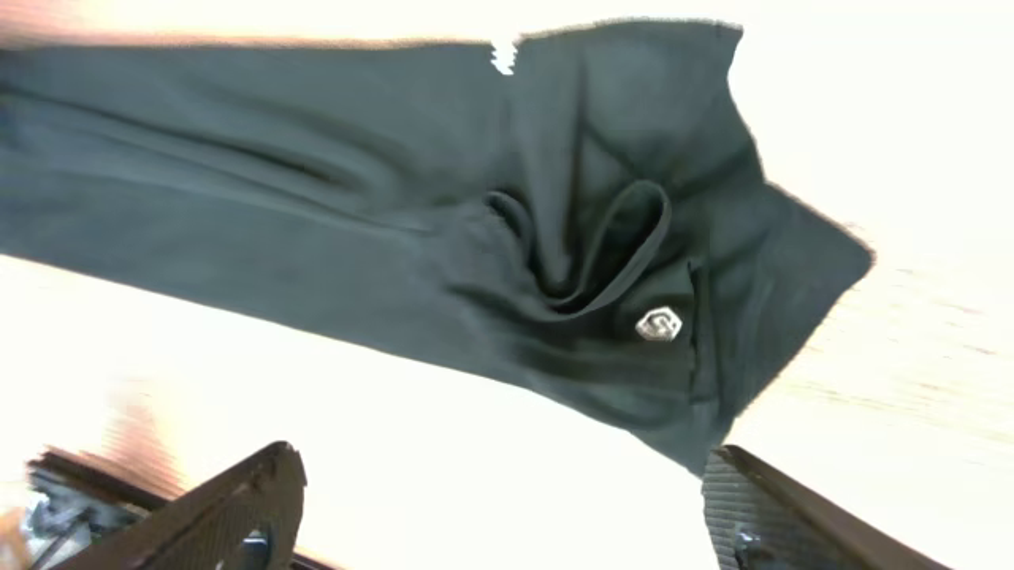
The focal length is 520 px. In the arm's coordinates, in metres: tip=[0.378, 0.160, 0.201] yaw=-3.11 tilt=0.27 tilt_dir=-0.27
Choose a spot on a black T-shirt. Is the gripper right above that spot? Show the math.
Black T-shirt: pixel (472, 219)
Where the gripper would land: (595, 231)
Offset right in the image ≈ -0.075 m
Offset up in the image ≈ -0.005 m (measured in the arm's xy plane; from this camera angle, the point appears above the landing spot)
Image right, in the arm's axes = (cos(yaw), sin(yaw)) = (cos(-3.11), sin(-3.11)) = (-1.000, -0.032)
Image up, in the arm's axes = (-sin(yaw), cos(yaw)) = (0.032, -1.000)
Move = offset right · image right + offset up · image up = -0.075 · (-1.000, -0.032) + (-0.005) · (0.032, -1.000) = (0.075, 0.007) m
Goal = tip + move = (0.378, 0.160) + (0.075, 0.007) = (0.453, 0.167) m
Length of the move = √(0.075² + 0.007²) = 0.075 m
Lined up (within 0.02 m)? 0.075 ≥ 0.02, so no
